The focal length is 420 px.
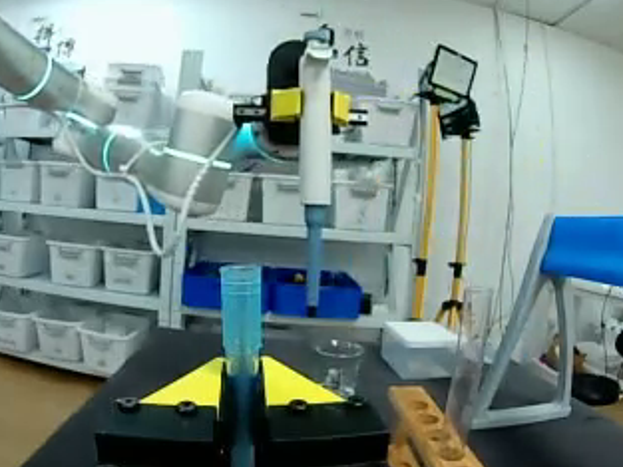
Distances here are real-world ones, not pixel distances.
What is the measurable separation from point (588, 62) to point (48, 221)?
4242 mm

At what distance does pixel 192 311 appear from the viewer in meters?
1.957

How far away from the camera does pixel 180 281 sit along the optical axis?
1949mm

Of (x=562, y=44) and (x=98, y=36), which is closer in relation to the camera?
(x=98, y=36)

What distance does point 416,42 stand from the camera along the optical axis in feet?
8.366

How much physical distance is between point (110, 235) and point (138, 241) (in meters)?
0.193

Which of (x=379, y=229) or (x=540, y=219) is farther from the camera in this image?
(x=540, y=219)

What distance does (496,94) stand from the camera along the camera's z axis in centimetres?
260.5

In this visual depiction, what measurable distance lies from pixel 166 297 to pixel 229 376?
1.968m

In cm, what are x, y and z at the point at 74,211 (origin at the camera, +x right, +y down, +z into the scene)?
(-120.0, -10.3, 189.9)

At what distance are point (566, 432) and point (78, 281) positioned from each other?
2.177 metres

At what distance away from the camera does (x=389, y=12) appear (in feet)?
8.294

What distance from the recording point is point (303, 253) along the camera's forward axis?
8.313ft

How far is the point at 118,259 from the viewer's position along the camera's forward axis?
6.521 feet

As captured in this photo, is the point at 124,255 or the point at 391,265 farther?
the point at 391,265

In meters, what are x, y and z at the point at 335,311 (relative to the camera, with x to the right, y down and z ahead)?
(0.116, 0.361, 1.945)

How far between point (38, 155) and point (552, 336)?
3734mm

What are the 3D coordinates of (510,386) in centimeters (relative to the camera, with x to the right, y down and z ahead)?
(32.9, 24.6, 59.5)

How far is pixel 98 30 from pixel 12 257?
1636mm

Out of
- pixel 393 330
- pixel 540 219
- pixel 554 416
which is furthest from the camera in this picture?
pixel 540 219

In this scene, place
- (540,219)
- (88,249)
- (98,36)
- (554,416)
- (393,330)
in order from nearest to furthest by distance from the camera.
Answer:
1. (554,416)
2. (393,330)
3. (88,249)
4. (98,36)
5. (540,219)

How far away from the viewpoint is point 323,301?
1935mm

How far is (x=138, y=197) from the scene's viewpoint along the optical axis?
1.984 m
